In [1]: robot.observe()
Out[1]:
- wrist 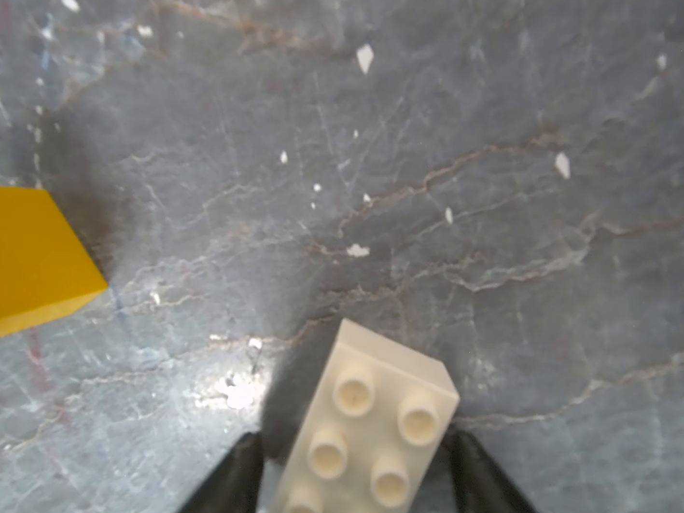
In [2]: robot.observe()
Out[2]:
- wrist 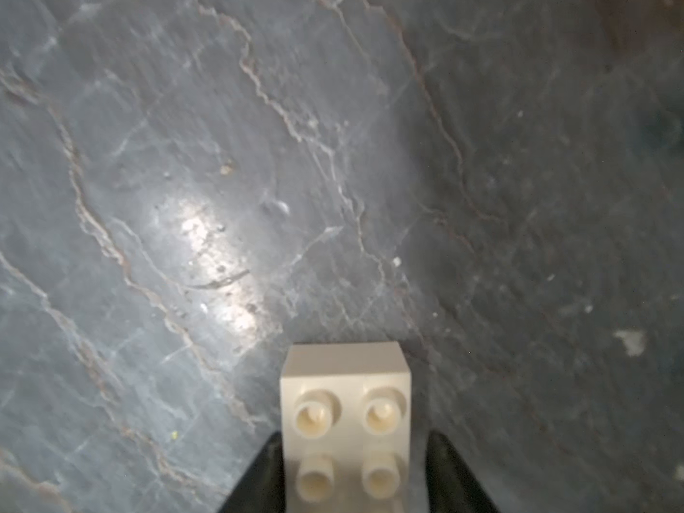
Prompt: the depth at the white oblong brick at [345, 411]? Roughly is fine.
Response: Approximately 8 centimetres

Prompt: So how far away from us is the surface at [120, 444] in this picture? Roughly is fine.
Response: Approximately 10 centimetres

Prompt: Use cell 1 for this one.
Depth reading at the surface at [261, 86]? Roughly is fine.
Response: Approximately 9 centimetres

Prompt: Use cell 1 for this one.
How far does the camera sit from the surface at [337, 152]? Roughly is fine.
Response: Approximately 9 centimetres

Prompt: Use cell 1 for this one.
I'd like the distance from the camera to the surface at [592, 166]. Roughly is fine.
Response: Approximately 8 centimetres

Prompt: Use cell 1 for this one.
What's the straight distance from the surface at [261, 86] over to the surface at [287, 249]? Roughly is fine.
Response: Approximately 4 centimetres

